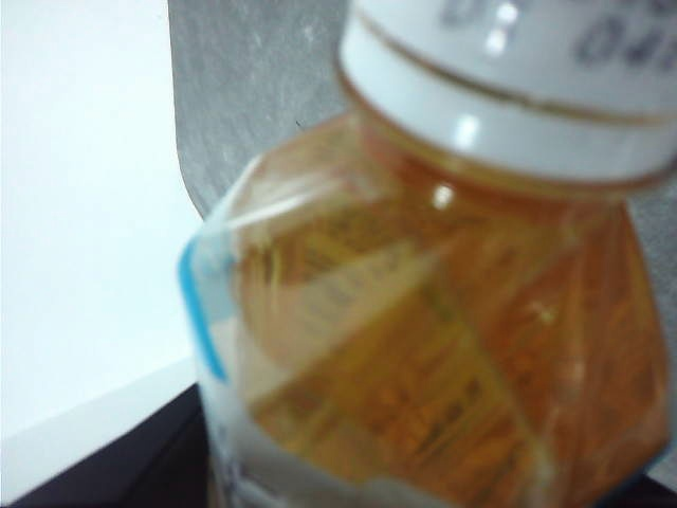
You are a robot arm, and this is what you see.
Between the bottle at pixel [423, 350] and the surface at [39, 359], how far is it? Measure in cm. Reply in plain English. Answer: distance from the surface at [39, 359] to the bottle at pixel [423, 350] is roughly 84.7 centimeters
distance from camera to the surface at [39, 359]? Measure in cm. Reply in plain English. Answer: The surface at [39, 359] lies at roughly 79.7 centimeters from the camera.
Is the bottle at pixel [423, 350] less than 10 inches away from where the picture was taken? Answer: yes
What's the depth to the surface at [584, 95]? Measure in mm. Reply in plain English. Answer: The surface at [584, 95] appears at a camera distance of 202 millimeters.
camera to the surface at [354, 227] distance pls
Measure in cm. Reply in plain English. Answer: In this image, the depth of the surface at [354, 227] is roughly 21.8 centimeters.
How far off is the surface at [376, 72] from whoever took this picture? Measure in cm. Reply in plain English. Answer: Seen from the camera, the surface at [376, 72] lies at a depth of 26.9 centimeters.
